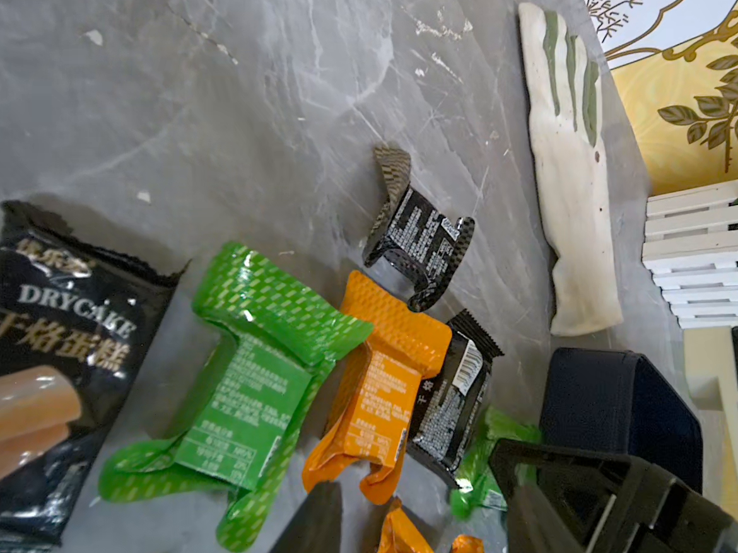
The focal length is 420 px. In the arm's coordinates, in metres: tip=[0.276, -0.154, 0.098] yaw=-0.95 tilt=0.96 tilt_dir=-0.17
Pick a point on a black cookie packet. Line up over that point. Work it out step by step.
Black cookie packet: pixel (450, 395)
Going straight down, the gripper lands at: (262, 444)
Offset right in the image ≈ 0.099 m
Offset up in the image ≈ 0.006 m
Image right, in the arm's axes = (cos(yaw), sin(yaw)) = (cos(-0.95), sin(-0.95)) = (0.582, -0.813)
Image up, in the arm's axes = (-sin(yaw), cos(yaw)) = (0.813, 0.582)
Move = offset right × image right + offset up × image up = 0.099 × (0.582, -0.813) + 0.006 × (0.813, 0.582) = (0.062, -0.077) m
New position = tip + move = (0.276, -0.154) + (0.062, -0.077) = (0.338, -0.231) m
Length of the move = √(0.062² + (-0.077)²) = 0.099 m
Lined up already (within 0.02 m)? 0.099 ≥ 0.02, so no
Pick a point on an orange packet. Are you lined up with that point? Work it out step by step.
Orange packet: pixel (400, 355)
Going straight down, the gripper lands at: (262, 444)
Offset right in the image ≈ 0.070 m
Offset up in the image ≈ 0.026 m
Image right, in the arm's axes = (cos(yaw), sin(yaw)) = (cos(-0.95), sin(-0.95)) = (0.582, -0.813)
Image up, in the arm's axes = (-sin(yaw), cos(yaw)) = (0.813, 0.582)
Move = offset right × image right + offset up × image up = 0.070 × (0.582, -0.813) + 0.026 × (0.813, 0.582) = (0.062, -0.042) m
New position = tip + move = (0.276, -0.154) + (0.062, -0.042) = (0.338, -0.196) m
Length of the move = √(0.062² + (-0.042)²) = 0.075 m
Lined up (within 0.02 m)? 0.075 ≥ 0.02, so no
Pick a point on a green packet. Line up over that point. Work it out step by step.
Green packet: pixel (228, 447)
Going straight down, the gripper lands at: (262, 444)
Offset right in the image ≈ -0.012 m
Offset up in the image ≈ 0.001 m
Image right, in the arm's axes = (cos(yaw), sin(yaw)) = (cos(-0.95), sin(-0.95)) = (0.582, -0.813)
Image up, in the arm's axes = (-sin(yaw), cos(yaw)) = (0.813, 0.582)
Move = offset right × image right + offset up × image up = -0.012 × (0.582, -0.813) + 0.001 × (0.813, 0.582) = (-0.006, 0.010) m
New position = tip + move = (0.276, -0.154) + (-0.006, 0.010) = (0.270, -0.144) m
Length of the move = √((-0.006)² + 0.010²) = 0.012 m
Lined up already (within 0.02 m)? 0.012 < 0.02, so yes
